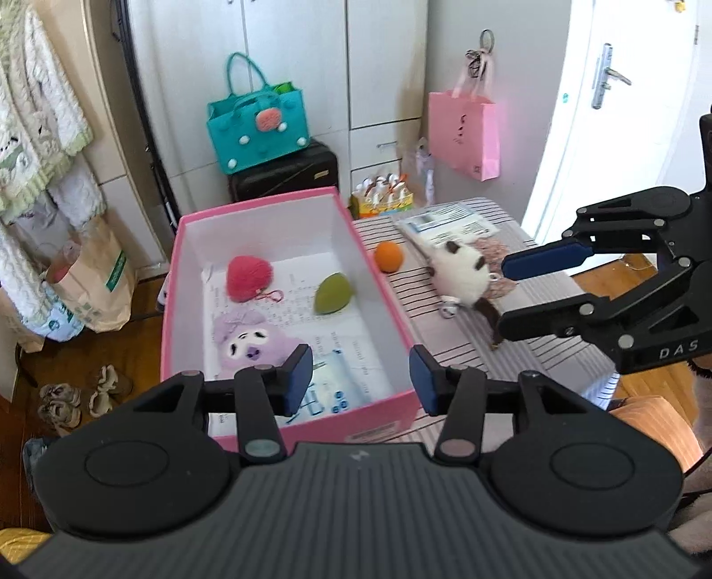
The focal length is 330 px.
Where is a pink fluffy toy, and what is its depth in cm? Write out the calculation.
Pixel: (248, 272)
Endpoints: (254, 256), (254, 298)
Span in pixels = 298 - 256 = 42 px
Actual span ≈ 5.5 cm
Depth = focal length * actual span / span in pixels = 330 * 5.5 / 42 = 43.2 cm
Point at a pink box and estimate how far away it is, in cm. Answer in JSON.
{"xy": [302, 230], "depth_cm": 44.5}
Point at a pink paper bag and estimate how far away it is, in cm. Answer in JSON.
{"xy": [463, 129], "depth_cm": 100.4}
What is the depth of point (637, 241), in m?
0.143
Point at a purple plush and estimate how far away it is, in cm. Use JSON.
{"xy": [245, 340], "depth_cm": 33.2}
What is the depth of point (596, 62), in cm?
60.1
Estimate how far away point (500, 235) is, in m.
0.529
